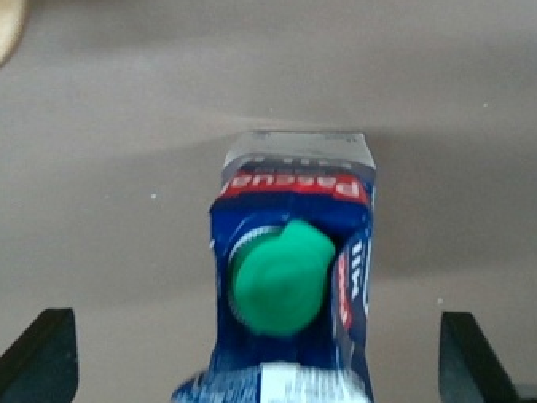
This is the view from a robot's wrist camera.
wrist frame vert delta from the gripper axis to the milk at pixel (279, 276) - up by 0.008 m
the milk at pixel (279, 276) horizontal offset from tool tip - right by 0.005 m
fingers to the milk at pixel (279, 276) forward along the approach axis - 0.033 m
